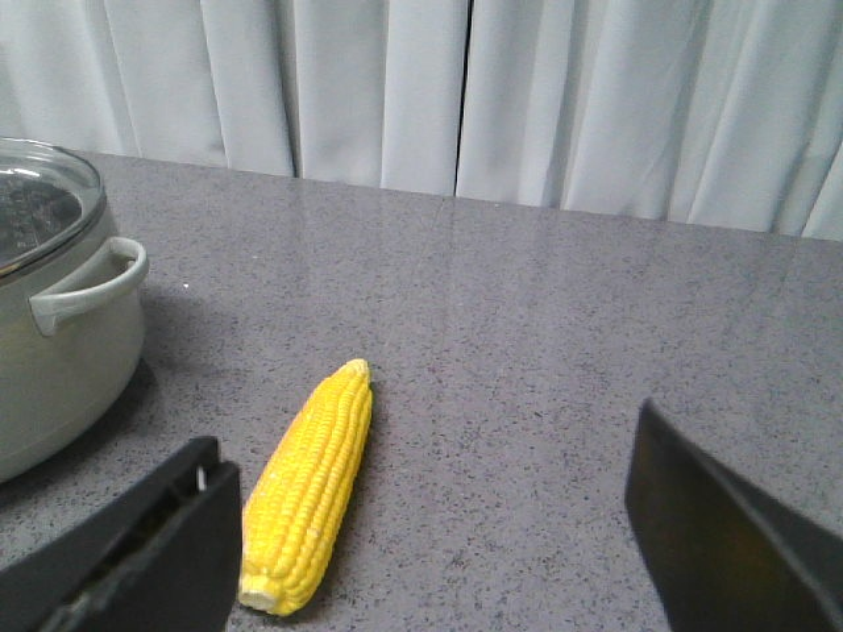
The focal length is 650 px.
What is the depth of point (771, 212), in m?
0.71
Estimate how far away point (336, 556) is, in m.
0.36
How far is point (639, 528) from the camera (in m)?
0.11
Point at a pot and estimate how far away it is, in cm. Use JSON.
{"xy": [71, 319], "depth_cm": 35.9}
